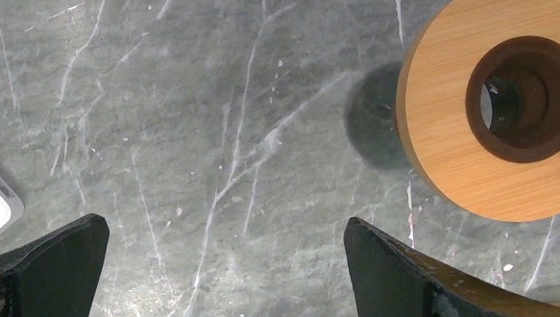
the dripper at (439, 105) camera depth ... 20.7 cm
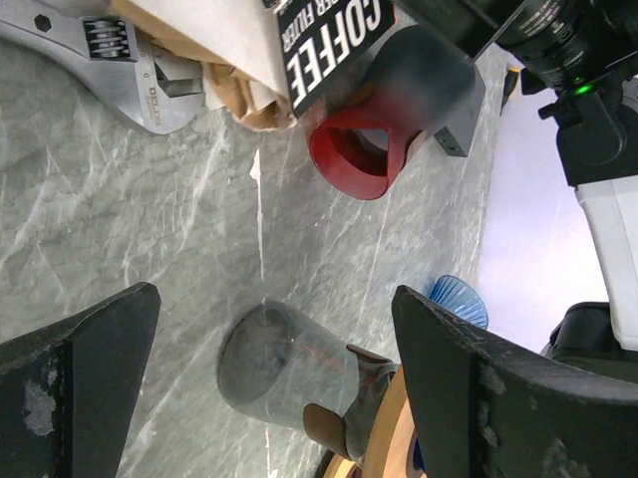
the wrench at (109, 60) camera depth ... 19.1 cm
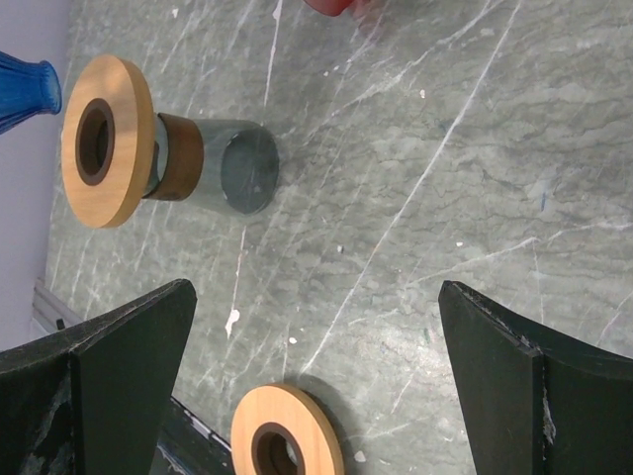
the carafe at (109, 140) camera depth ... 28.8 cm
